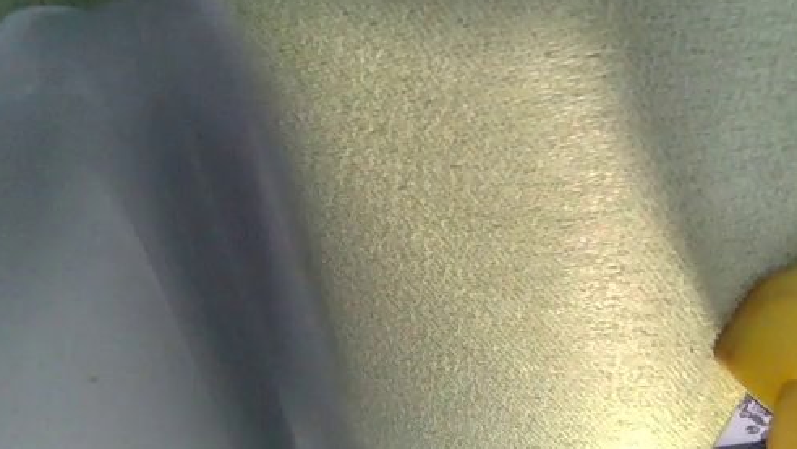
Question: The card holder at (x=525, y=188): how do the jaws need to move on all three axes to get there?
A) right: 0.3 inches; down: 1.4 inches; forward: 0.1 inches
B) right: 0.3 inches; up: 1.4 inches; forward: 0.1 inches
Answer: B)

